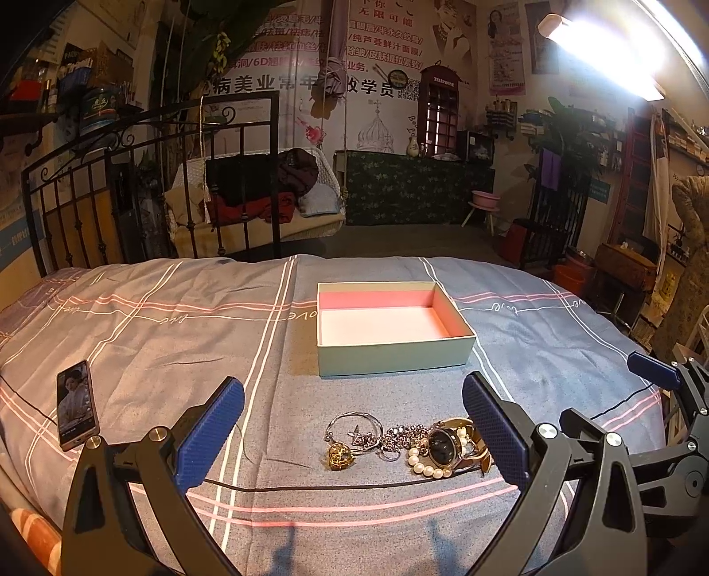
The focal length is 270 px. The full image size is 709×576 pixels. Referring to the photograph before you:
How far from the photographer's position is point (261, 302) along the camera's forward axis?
48.5 centimetres

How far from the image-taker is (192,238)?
0.95m

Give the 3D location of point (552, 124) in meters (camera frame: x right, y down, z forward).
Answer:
(1.966, -1.730, 1.725)

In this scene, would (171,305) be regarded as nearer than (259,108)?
Yes

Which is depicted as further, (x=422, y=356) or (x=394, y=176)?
(x=394, y=176)

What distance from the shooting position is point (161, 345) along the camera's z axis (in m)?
0.35

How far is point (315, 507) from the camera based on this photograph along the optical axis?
0.578 ft

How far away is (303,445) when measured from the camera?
23.6cm

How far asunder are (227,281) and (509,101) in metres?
3.63

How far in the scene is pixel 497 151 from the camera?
9.097 ft

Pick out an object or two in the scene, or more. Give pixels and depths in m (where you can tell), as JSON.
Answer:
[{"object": "thin bangle", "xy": [349, 420]}, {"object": "bed", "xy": [146, 336], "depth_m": 0.364}, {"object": "gold heart pendant", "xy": [340, 456], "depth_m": 0.220}, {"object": "pearl bracelet", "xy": [425, 465]}, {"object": "box", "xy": [390, 354], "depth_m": 0.320}, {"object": "watch", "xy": [443, 448], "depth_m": 0.220}]

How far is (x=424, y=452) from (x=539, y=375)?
22.0 centimetres

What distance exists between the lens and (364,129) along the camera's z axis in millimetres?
2567

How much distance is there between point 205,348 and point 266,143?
2.62 metres

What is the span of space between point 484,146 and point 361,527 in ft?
12.27

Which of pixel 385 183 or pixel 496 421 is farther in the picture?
pixel 385 183

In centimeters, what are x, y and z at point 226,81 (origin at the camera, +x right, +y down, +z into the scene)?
(-124.8, -211.6, 179.3)

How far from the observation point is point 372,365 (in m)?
0.33
